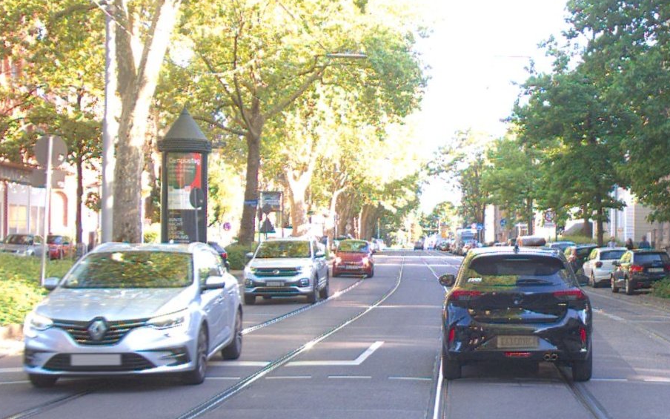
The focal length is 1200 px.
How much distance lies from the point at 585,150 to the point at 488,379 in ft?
119

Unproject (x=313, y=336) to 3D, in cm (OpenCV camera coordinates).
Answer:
(-34, 190, 1888)

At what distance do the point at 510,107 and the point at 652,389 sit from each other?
39.3 m

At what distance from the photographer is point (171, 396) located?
38.7 ft

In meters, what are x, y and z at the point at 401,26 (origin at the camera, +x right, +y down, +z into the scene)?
(3.58, -9.38, 64.55)

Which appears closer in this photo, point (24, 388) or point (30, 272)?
point (24, 388)

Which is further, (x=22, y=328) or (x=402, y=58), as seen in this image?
(x=402, y=58)

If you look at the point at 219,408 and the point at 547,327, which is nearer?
the point at 219,408

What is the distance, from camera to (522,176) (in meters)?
78.3

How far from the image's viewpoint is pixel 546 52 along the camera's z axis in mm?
47933

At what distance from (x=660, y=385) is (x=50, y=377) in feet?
21.6

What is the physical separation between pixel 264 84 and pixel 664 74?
26819 millimetres

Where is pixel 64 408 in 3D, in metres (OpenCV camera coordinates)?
(-2.38, 1.69, 10.94)

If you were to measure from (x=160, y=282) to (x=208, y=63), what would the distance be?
4541cm

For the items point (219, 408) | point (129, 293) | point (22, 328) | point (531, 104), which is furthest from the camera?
point (531, 104)

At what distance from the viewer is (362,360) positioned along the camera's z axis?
14.9 m

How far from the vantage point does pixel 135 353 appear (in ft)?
41.2

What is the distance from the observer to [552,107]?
48979 mm

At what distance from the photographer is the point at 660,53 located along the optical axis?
102 ft

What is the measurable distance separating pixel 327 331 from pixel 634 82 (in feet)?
49.4

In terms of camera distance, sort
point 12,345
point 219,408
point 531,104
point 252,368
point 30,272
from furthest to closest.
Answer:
point 531,104 > point 30,272 > point 12,345 > point 252,368 > point 219,408

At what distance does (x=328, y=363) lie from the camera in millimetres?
14515

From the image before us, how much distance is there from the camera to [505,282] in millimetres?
12648
